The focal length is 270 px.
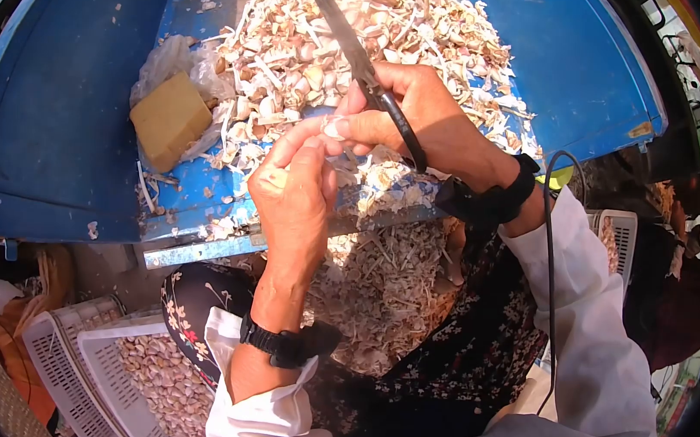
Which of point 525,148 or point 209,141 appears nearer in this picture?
point 209,141

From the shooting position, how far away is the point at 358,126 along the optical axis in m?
0.189

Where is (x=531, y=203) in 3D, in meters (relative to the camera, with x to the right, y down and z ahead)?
(0.147, -0.010, 0.179)

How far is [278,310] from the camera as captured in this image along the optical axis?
0.205 metres

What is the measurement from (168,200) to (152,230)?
0.042m

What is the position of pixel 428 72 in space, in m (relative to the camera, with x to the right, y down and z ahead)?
(0.059, -0.107, 0.168)

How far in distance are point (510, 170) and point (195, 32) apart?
44.9 cm

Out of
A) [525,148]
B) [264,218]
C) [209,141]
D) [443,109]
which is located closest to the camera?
[443,109]

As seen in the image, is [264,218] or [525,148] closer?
[264,218]

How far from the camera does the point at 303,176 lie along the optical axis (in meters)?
0.189

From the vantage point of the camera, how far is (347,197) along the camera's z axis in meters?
0.287

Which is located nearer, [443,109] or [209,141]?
[443,109]

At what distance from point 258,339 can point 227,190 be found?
163 millimetres

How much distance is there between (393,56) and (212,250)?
1.041 ft

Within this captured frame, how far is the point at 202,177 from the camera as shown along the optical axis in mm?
268

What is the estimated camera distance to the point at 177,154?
24.9cm

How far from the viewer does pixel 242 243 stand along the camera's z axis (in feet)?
0.877

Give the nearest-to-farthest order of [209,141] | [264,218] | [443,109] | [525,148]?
1. [443,109]
2. [264,218]
3. [209,141]
4. [525,148]

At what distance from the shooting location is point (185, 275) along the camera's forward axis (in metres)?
0.236

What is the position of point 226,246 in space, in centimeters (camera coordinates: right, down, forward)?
(-13.3, 3.1, 26.4)

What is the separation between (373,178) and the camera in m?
0.290

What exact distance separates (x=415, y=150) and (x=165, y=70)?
1.003ft

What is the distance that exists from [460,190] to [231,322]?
258 mm
